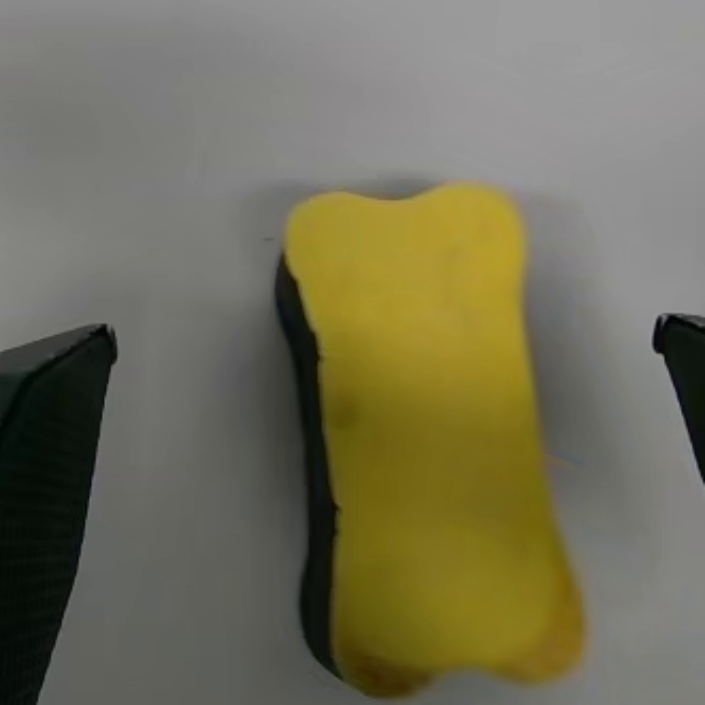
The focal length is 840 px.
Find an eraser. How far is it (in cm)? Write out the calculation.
Location: (427, 433)
Edges: (395, 198), (448, 674)
Span in the image = sqrt((448 - 395)**2 + (674 - 198)**2) = 479 px
Real span ~ 6.6 cm
Distance from the camera = focal length * real span / span in the image = 840 * 6.6 / 479 = 11.6 cm
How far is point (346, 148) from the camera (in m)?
0.151
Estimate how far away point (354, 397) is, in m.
0.116
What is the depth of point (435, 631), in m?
0.106
